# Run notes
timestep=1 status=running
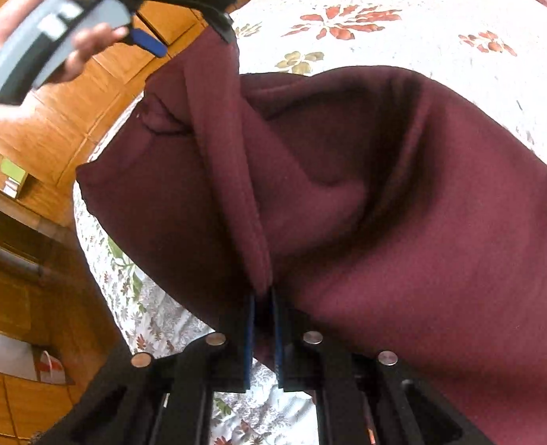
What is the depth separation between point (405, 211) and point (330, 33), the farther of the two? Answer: About 11.8 cm
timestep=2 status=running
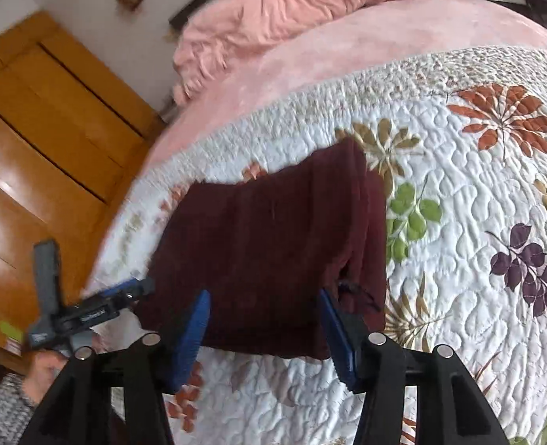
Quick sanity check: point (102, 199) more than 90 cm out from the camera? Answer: Yes
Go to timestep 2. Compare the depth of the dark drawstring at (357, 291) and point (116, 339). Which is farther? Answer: Point (116, 339)
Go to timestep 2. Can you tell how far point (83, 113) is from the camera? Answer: About 143.4 cm
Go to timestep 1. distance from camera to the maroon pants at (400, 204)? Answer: About 10.7 cm
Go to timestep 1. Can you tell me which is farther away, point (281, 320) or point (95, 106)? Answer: Point (95, 106)
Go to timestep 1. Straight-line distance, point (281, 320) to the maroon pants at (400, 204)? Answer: About 7.7 cm
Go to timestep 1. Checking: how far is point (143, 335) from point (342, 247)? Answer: About 15.4 cm
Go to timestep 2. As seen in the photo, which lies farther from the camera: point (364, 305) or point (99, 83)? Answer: Point (99, 83)
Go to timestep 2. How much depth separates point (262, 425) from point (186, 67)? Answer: About 89.7 cm
